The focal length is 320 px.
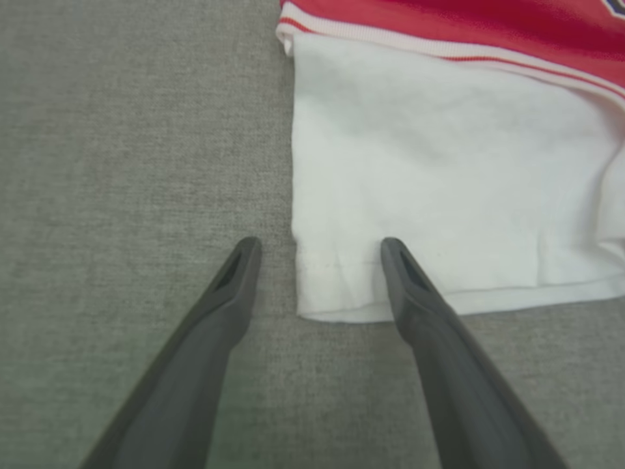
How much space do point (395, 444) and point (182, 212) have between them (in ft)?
0.309

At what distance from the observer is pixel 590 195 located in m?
0.107

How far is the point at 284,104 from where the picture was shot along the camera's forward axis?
4.73 inches

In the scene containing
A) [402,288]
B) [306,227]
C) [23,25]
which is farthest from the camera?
[23,25]

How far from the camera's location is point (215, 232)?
0.103 metres

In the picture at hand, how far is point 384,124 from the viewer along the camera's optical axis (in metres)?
0.113

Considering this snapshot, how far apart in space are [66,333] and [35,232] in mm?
34

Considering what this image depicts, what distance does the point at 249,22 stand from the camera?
0.137 m

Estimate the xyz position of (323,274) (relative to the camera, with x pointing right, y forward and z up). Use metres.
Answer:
(0.004, 0.100, -0.012)

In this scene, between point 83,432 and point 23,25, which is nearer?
point 83,432

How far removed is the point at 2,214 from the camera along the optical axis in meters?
0.102

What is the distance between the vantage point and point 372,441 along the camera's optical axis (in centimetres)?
8.8

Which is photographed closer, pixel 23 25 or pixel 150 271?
pixel 150 271

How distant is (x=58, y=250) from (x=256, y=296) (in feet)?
0.206

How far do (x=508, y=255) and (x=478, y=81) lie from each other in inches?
2.53

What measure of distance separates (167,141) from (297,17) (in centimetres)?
7.0

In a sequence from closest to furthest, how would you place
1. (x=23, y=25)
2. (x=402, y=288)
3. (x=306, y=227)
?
(x=402, y=288) < (x=306, y=227) < (x=23, y=25)

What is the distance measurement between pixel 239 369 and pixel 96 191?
7.4 centimetres

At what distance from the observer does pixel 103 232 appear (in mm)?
101

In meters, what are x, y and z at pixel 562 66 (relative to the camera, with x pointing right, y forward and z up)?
(0.101, 0.117, 0.068)

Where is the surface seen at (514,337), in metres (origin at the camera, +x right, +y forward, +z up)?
(0.064, 0.097, -0.033)

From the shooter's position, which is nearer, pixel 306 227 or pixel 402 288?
pixel 402 288

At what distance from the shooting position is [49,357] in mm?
91
